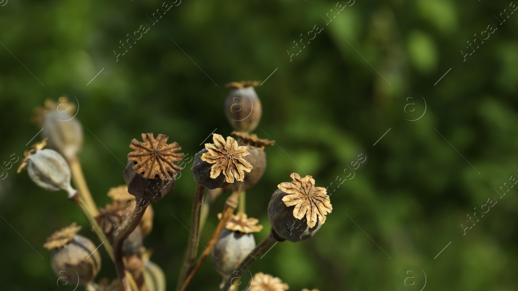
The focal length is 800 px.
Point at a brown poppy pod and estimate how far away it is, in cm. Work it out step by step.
Position in the image: (76, 261)
Opposite edges: (54, 273), (97, 249)
Apparent size = √((97 − 54)² + (273 − 249)²) = 49 px
Physical size ≈ 2.9 cm
Depth = focal length × physical size / apparent size = 800 × 2.9 / 49 = 47.3 cm
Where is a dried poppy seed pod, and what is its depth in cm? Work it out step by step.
Position in the image: (152, 168)
Opposite edges: (142, 203), (161, 134)
Apparent size = √((161 − 142)² + (203 − 134)²) = 72 px
Physical size ≈ 3.7 cm
Depth = focal length × physical size / apparent size = 800 × 3.7 / 72 = 41.1 cm
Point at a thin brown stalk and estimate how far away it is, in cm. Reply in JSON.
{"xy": [194, 270], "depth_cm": 44.4}
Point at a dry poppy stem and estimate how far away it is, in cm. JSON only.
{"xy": [181, 279], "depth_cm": 45.1}
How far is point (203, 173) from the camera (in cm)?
40.9
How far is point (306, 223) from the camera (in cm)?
40.9
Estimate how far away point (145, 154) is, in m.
0.41
